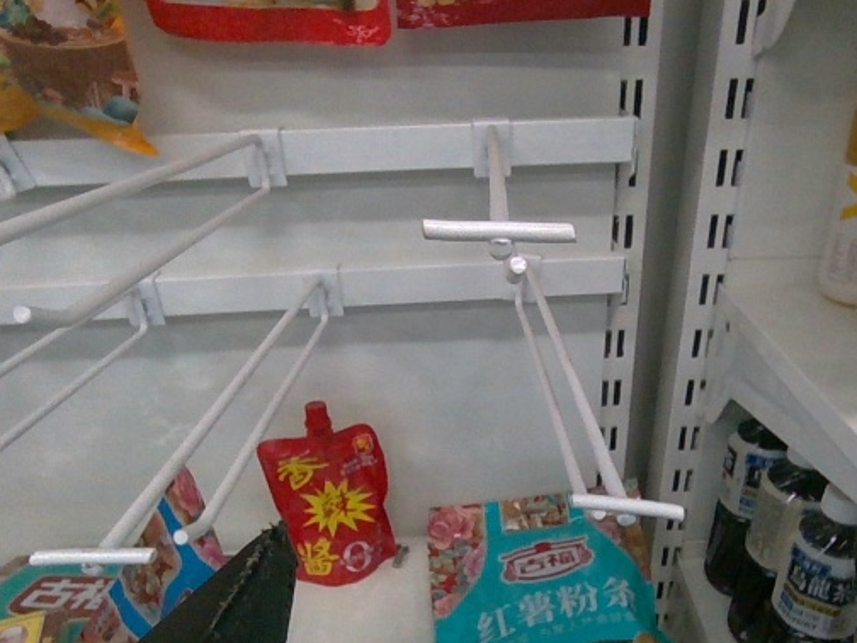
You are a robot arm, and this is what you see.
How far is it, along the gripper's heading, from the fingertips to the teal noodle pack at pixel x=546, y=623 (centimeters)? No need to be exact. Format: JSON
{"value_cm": 28}
